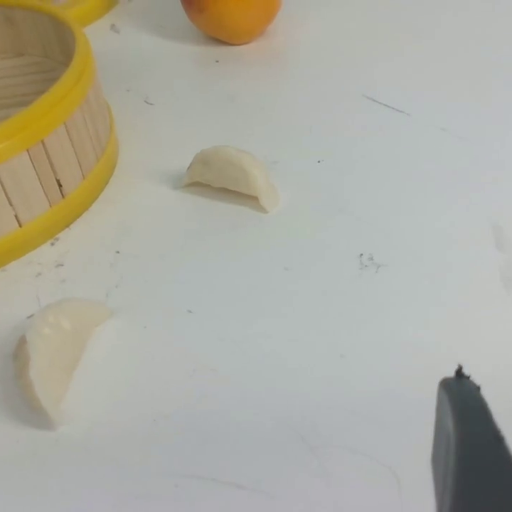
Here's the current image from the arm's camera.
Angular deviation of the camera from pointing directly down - 48 deg
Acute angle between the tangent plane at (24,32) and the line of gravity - 7 deg
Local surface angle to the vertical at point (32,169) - 1 deg
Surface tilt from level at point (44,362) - 74 deg
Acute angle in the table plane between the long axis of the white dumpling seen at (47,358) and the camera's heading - 18 deg
